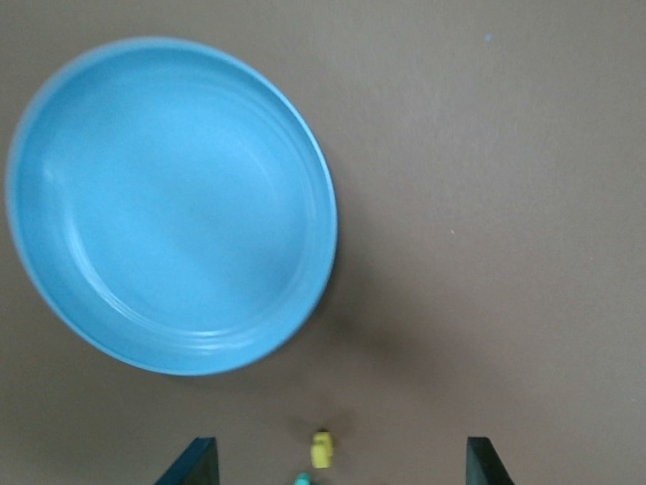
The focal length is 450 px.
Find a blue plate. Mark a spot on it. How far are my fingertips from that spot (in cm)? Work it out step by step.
Where the fingertips would meet: at (342, 449), depth ≈ 16.4 cm
Blue plate: at (172, 207), depth ≈ 28.5 cm
Ahead = object depth − fingertip depth = 28.5 − 16.4 = 12.1 cm
Right of the fingertips ≈ -11.7 cm
Down from the fingertips ≈ -10.9 cm
Straight-line distance = √(ahead² + right² + down²) = √(12.1² + (-11.7)² + (-10.9)²) = 20.1 cm
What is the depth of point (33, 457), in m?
0.332
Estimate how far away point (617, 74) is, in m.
0.268
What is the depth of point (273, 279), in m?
0.293
